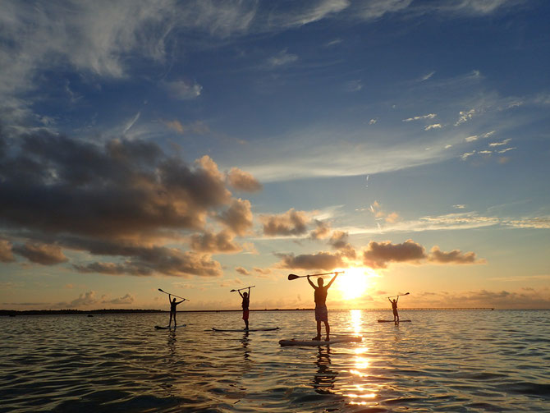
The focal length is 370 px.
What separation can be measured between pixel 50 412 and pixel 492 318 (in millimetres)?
74144

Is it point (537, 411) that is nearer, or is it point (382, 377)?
point (537, 411)

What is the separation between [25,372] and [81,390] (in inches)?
194

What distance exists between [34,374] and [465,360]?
1660 cm

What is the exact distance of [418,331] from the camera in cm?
3338

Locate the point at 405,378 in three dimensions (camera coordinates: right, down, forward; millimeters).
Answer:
(4053, 5344, 11570)

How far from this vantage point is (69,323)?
63250 millimetres

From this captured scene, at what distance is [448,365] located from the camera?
1386 cm

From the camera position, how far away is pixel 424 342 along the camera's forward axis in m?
22.5

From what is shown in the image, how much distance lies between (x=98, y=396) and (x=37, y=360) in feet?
30.6

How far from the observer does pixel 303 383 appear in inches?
437

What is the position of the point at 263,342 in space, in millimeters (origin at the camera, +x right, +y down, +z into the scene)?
(-704, 8655, 23594)

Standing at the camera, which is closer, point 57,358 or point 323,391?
point 323,391

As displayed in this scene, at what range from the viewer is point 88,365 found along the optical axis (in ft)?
49.8

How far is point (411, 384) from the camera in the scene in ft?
34.9

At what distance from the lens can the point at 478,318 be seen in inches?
2579

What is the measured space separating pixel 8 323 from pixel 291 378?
78891 mm

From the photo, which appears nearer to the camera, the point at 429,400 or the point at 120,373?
the point at 429,400

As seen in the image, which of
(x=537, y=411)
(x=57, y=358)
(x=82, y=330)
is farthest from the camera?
(x=82, y=330)

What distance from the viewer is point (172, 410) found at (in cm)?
841

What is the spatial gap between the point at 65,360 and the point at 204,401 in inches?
443

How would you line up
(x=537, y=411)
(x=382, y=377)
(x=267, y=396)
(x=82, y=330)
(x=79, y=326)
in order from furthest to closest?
(x=79, y=326), (x=82, y=330), (x=382, y=377), (x=267, y=396), (x=537, y=411)

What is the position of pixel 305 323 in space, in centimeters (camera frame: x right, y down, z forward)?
(436, 1651, 5262)
